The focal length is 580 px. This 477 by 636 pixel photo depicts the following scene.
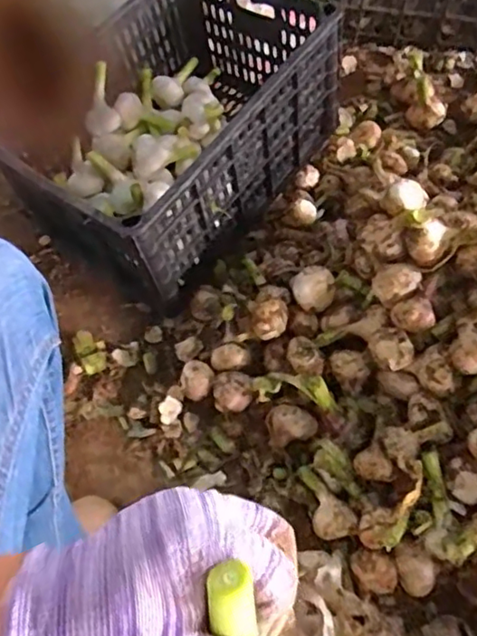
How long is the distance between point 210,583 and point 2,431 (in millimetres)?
258

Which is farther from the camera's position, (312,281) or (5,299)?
(312,281)

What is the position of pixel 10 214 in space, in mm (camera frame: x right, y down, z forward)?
(-377, -171, 918)

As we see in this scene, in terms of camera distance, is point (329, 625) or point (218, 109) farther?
point (218, 109)

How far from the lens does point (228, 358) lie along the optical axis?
2.443ft

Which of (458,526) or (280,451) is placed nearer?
(458,526)

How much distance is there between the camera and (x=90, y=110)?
808 mm

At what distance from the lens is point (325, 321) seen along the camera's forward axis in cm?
73.8

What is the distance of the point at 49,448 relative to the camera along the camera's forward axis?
1.585 feet

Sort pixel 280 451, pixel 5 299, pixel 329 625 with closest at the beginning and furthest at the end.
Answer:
pixel 5 299 → pixel 329 625 → pixel 280 451

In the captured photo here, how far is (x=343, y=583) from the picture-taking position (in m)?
0.638

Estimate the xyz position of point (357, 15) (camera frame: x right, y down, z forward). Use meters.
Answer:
(0.237, -0.602, 1.119)

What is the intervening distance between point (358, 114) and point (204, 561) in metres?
0.979

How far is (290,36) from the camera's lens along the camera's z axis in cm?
82.0

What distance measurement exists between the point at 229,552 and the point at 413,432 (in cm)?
47.3

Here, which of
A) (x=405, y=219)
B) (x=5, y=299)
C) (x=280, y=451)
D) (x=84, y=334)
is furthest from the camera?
(x=84, y=334)

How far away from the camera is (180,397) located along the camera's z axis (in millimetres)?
750

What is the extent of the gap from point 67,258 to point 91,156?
6.43 inches

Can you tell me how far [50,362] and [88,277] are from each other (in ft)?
1.261

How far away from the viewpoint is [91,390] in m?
0.768

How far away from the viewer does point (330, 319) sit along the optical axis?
2.410 ft

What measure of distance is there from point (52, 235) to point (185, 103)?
0.958 feet

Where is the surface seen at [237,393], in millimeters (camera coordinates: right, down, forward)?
(-3, 91, 731)
